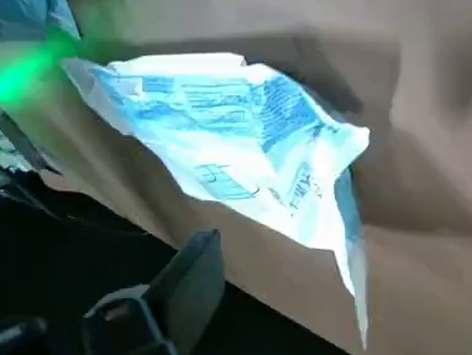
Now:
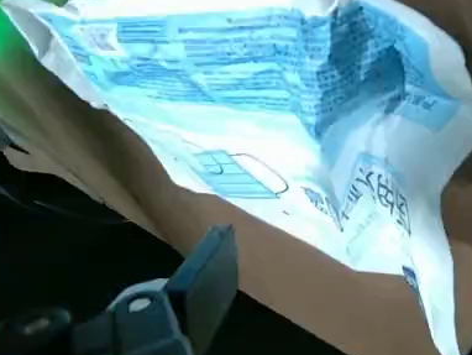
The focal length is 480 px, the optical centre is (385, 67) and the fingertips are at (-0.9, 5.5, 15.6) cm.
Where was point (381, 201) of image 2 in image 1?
[316, 195]
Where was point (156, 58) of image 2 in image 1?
[167, 102]
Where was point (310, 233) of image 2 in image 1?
[277, 223]
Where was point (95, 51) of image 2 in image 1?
[127, 96]
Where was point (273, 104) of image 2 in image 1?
[242, 131]
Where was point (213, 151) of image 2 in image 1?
[207, 164]
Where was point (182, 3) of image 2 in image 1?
[182, 69]
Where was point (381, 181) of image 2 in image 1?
[314, 181]
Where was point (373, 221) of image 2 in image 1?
[313, 210]
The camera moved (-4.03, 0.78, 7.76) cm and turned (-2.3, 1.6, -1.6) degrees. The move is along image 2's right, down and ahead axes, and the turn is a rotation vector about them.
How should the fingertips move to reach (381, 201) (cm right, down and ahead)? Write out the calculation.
In image 1: (316, 195)
Lens distortion: small
Without the rotation = (316, 195) rotated by (2.3, -1.6, 1.6) degrees = (300, 173)
Disparity in x = 300 - 381 = -81 px
Pixels from centre = 300 - 385 = -85 px
Depth = (focal length · move right - pixels from centre · move ahead) / disparity = (480 · (-4.03) - (-85) · 7.76) / (-81) = (-1934.4 - (-659.6)) / (-81) = -1274.8 / (-81) = 15.7 cm
Right of the camera = (x - centre x) · depth / focal length = (381 - 385) · 15.7 / 480 = -0.1 cm
Down from the camera = (y - centre y) · depth / focal length = (201 - 67) · 15.7 / 480 = 4.4 cm
From the fingertips = (right, down, depth) - fingertips = (-0.1, 4.4, 15.7) - (-0.9, 5.5, 15.6) = (0.8, -1.1, 0.1) cm
Between the fingers? maybe
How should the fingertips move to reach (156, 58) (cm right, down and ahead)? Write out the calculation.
In image 1: (167, 102)
Lens distortion: small
Without the rotation = (167, 102) rotated by (2.3, -1.6, 1.6) degrees = (150, 77)
Disparity in y = 77 - 58 = 19 px
Pixels from centre = 77 - 67 = 10 px
Depth = (focal length · move down - pixels from centre · move ahead) / disparity = (480 · 0.78 - 10 · 7.76) / 19 = (374.4 - 77.6) / 19 = 296.8 / 19 = 15.6 cm
Right of the camera = (x - centre x) · depth / focal length = (156 - 385) · 15.6 / 480 = -7.4 cm
Down from the camera = (y - centre y) · depth / focal length = (58 - 67) · 15.6 / 480 = -0.3 cm
From the fingertips = (right, down, depth) - fingertips = (-7.4, -0.3, 15.6) - (-0.9, 5.5, 15.6) = (-6.5, -5.8, 0.0) cm
Between the fingers? no
